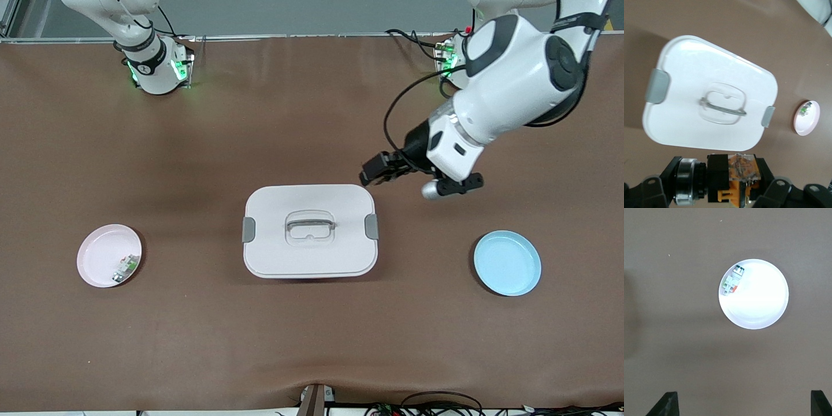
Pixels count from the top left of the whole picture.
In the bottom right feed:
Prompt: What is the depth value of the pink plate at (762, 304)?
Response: Approximately 60.6 centimetres

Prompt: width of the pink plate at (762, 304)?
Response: Approximately 18.5 centimetres

